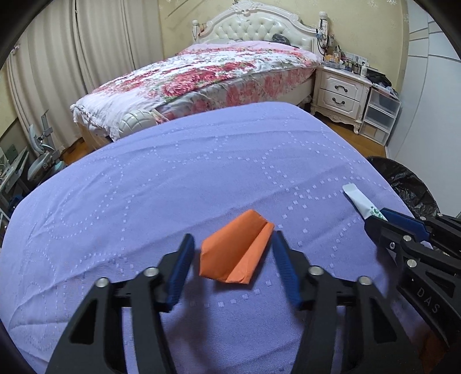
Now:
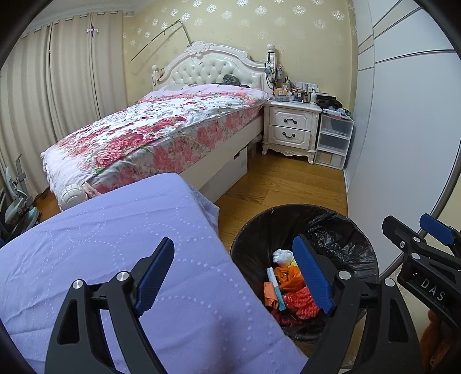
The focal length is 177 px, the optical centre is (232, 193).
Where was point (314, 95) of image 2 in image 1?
[364, 69]
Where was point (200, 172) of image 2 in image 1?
hidden
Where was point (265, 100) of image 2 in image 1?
[318, 64]
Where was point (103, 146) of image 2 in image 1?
[166, 79]
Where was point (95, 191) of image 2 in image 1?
[166, 120]
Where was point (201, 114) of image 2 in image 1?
[267, 64]
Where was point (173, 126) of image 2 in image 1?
[243, 69]
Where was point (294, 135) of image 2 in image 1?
[343, 103]
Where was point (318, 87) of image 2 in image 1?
[368, 61]
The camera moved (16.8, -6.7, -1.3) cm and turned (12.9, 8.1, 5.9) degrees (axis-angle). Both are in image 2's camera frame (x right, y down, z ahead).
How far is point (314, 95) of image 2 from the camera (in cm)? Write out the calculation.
Match in image 1: (364, 69)
Lens distortion: too large to triangulate
Estimated depth ~ 139.7 cm
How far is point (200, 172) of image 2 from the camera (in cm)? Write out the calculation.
Match in image 1: hidden, so can't triangulate
Estimated depth ~ 92.5 cm
